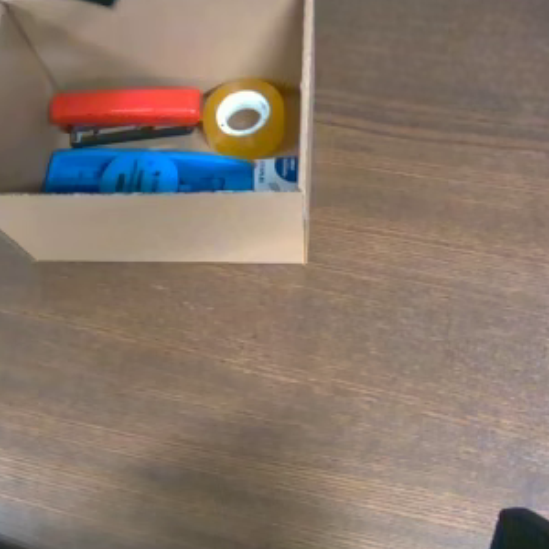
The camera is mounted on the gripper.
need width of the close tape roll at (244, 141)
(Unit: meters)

around 0.055 meters

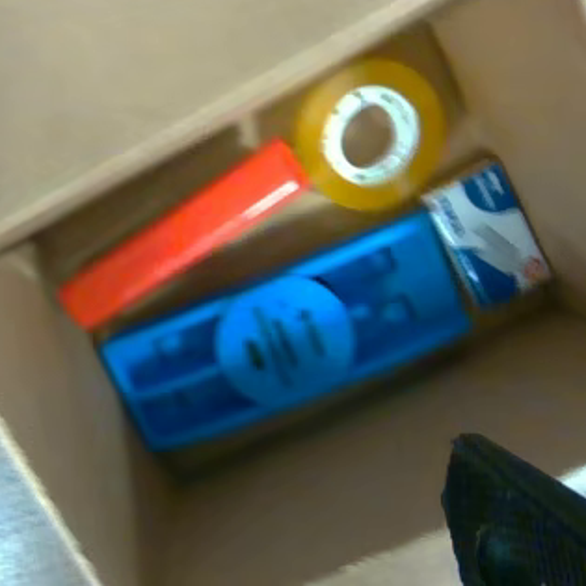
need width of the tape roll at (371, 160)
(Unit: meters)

around 0.056 meters

